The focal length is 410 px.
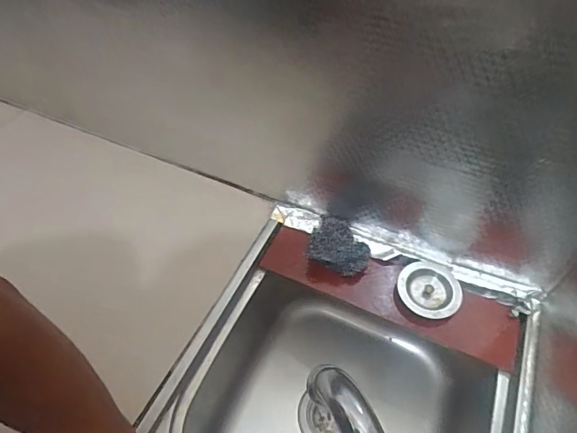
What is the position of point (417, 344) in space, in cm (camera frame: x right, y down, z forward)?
(22.4, 22.2, 71.6)

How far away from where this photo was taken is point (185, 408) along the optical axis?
0.510m

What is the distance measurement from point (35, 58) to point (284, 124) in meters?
0.526

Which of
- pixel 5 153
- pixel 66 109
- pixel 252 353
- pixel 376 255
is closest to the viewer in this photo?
pixel 376 255

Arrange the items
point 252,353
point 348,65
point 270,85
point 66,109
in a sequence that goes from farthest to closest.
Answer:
1. point 66,109
2. point 252,353
3. point 270,85
4. point 348,65

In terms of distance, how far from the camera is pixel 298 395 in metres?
0.689

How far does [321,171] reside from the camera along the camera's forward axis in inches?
23.15

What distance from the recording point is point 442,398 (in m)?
0.675

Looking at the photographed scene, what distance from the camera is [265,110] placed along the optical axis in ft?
1.772

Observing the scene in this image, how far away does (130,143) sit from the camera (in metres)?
0.779

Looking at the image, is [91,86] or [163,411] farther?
[91,86]

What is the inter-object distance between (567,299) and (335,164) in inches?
14.24

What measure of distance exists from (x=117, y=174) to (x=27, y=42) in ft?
0.905

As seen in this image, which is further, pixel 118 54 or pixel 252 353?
pixel 252 353

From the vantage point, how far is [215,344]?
1.834 feet

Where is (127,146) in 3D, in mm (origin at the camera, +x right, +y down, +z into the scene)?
(-308, -134, 787)

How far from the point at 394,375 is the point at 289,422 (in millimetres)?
194

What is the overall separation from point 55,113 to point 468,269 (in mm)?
819

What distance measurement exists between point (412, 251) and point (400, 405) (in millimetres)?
266

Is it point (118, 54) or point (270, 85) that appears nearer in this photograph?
point (270, 85)

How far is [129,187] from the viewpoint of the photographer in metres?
0.854

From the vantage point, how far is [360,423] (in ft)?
0.833

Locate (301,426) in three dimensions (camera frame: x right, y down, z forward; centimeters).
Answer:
(2.1, 33.7, 66.2)
